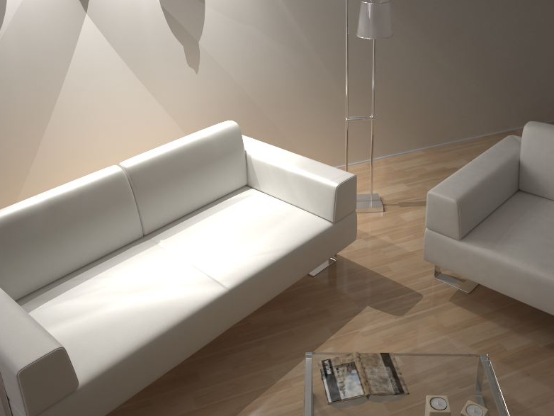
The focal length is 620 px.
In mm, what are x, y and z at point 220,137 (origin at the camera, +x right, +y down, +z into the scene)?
(-297, -371, 3259)

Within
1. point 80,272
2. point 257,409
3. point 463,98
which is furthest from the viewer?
point 463,98

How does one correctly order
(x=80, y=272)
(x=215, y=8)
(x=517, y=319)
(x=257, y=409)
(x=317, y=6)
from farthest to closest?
(x=317, y=6), (x=215, y=8), (x=517, y=319), (x=80, y=272), (x=257, y=409)

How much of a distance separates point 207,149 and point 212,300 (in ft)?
2.95

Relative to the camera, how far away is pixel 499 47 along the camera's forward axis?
178 inches

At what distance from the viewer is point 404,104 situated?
175 inches

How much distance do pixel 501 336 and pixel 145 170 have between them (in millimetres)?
1814

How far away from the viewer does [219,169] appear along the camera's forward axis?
10.7ft

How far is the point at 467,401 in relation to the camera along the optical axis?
89.4 inches

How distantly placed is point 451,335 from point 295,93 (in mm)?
1880

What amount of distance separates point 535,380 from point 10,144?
294cm

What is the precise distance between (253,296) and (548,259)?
1.29 meters

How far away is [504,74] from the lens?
4.65 meters

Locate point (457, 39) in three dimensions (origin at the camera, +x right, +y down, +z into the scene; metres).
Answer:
(1.30, -1.21, 4.35)

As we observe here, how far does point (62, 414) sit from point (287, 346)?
105 centimetres

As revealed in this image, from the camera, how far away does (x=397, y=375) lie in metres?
2.34

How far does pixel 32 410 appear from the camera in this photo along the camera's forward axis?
211cm

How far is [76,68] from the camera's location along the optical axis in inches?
137

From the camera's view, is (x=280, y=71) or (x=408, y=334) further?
(x=280, y=71)

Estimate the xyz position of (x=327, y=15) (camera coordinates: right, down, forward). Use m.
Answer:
(0.33, -1.24, 3.89)

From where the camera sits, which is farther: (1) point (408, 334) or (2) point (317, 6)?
(2) point (317, 6)

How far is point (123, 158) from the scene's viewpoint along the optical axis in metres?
3.84

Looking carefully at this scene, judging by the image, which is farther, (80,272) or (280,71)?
(280,71)
